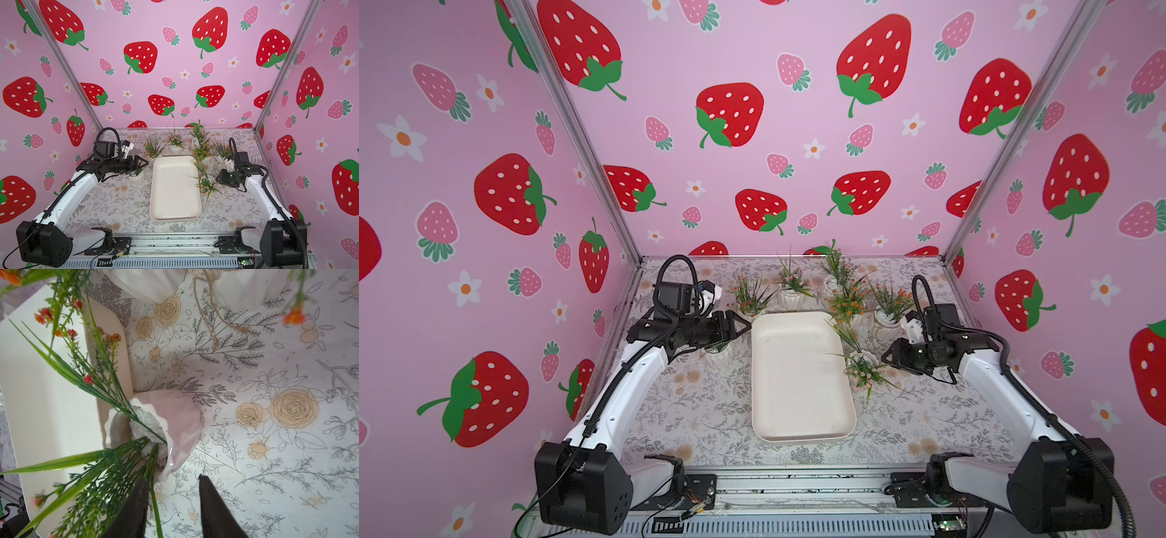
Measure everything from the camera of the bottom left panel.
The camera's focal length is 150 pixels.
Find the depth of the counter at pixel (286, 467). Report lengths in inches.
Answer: roughly 6.8 inches
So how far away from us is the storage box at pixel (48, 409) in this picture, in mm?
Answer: roughly 331 millimetres
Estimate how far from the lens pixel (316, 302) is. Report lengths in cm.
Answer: roughly 14.3 centimetres
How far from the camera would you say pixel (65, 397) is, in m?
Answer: roughly 0.309 metres
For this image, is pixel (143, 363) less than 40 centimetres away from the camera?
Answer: yep
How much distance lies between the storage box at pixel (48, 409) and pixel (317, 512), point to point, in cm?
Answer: roughly 48.2 centimetres
